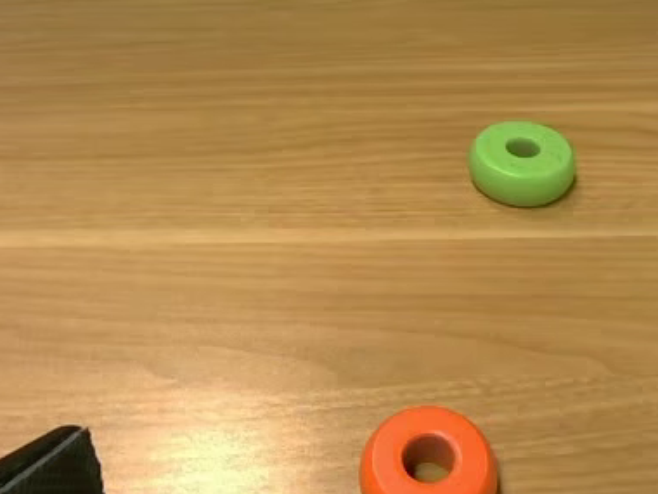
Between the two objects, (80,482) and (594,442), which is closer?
(80,482)

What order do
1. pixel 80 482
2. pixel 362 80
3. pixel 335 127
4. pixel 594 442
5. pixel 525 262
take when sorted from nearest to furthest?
1. pixel 80 482
2. pixel 594 442
3. pixel 525 262
4. pixel 335 127
5. pixel 362 80

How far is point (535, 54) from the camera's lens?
1.415 feet

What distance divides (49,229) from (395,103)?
0.195 m

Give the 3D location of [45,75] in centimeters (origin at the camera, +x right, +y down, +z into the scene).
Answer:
(-17.3, -10.6, 43.7)

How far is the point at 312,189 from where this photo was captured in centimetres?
34.2

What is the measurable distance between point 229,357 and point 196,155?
0.454ft

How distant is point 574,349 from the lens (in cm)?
25.9

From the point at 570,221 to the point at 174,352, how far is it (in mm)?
187

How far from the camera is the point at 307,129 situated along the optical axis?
1.249 feet

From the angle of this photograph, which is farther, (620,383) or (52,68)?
(52,68)

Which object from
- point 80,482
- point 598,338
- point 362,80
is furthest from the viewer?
point 362,80

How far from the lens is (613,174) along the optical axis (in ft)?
1.103

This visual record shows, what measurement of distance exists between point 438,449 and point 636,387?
0.280ft

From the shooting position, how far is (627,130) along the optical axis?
0.364 meters

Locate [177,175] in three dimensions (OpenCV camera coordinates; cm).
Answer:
(-7.6, -3.6, 35.6)

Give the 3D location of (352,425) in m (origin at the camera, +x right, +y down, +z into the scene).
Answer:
(0.009, 0.063, 0.243)

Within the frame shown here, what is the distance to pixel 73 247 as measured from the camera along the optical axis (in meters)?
0.321

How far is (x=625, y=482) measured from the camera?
8.57 inches

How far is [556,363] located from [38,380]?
7.72 inches

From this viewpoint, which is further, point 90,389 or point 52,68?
point 52,68

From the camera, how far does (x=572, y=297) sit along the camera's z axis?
0.913 ft

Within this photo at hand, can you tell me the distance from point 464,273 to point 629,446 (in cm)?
9.9
